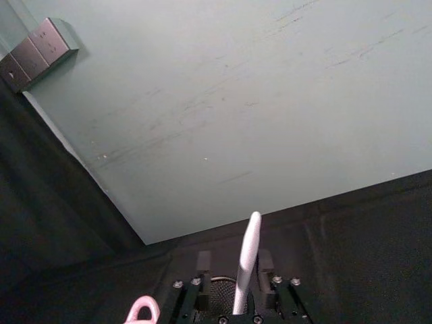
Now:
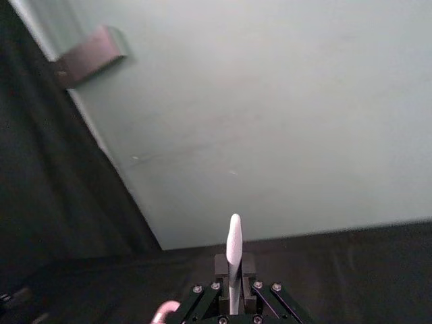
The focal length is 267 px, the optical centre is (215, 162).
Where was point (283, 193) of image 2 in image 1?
[258, 173]
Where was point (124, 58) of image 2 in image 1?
[76, 52]
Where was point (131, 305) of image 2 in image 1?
[112, 305]
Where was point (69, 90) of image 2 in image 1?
[23, 92]
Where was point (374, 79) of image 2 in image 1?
[331, 49]
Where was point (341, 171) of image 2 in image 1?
[310, 144]
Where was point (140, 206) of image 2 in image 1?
[116, 205]
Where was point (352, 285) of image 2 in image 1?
[324, 253]
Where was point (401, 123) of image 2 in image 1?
[362, 90]
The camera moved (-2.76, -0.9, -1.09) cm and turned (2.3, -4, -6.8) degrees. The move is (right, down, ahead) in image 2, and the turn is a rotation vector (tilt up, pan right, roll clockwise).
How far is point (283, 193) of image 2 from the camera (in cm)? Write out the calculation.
Same point in image 1: (258, 173)
Lens distortion: small
Corrected for the turn = (258, 173) rotated by (-2.3, 4, 6.8) degrees = (275, 190)
Parallax in x = 275 - 283 = -8 px, too small to triangulate
Depth: about 80.9 cm
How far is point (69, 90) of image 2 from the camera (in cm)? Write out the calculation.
Same point in image 1: (23, 92)
Lens distortion: small
Corrected for the turn = (23, 92) rotated by (-2.3, 4, 6.8) degrees = (60, 86)
Parallax in x = 60 - 69 = -9 px, too small to triangulate
Depth: about 89.7 cm
